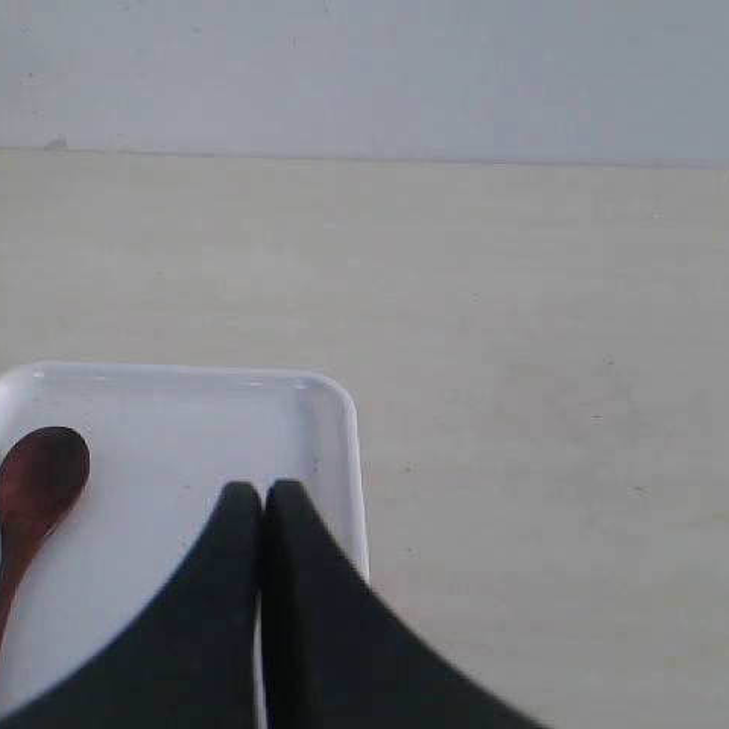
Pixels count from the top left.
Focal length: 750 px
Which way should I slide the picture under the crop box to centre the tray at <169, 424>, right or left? Right.
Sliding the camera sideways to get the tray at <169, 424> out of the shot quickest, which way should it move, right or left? Right.
